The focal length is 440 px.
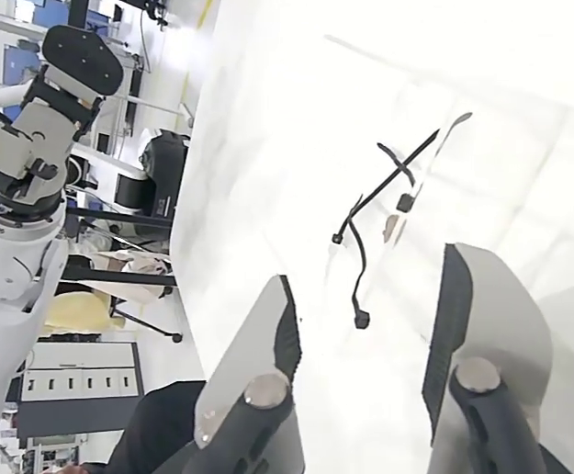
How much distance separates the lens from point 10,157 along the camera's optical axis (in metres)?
0.363

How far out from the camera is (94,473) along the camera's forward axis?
1.169 m

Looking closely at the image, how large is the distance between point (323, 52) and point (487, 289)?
0.237 meters

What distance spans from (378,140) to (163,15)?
15.672ft

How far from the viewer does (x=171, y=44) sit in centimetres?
405.7

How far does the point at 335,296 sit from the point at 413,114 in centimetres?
10.4

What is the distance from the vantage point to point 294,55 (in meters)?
0.327

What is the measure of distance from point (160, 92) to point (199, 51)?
1.065m

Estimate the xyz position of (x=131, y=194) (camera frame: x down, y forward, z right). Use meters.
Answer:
(-0.171, 2.354, -0.766)

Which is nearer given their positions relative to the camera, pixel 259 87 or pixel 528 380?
pixel 528 380

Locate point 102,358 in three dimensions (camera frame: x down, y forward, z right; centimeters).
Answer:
(90.2, 330.6, -129.1)

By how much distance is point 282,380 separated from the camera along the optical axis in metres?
0.087

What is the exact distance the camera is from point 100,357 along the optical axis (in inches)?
130.21

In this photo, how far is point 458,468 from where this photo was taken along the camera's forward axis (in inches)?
2.84

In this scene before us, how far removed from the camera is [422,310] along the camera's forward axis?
6.95 inches

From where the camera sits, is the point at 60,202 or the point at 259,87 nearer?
the point at 259,87
